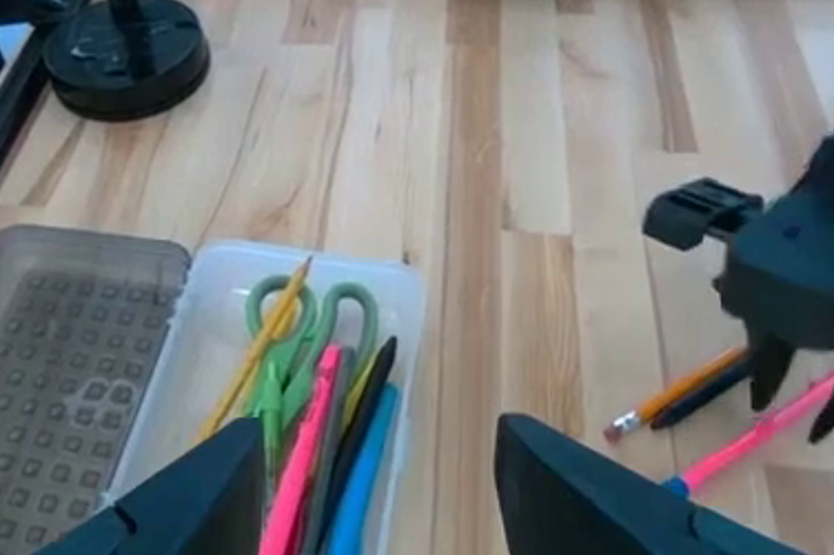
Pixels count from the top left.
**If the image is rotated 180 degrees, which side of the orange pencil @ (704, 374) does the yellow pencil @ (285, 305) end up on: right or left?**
right

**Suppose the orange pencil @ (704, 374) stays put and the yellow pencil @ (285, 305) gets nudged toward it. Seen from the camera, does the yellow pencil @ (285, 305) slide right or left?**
right

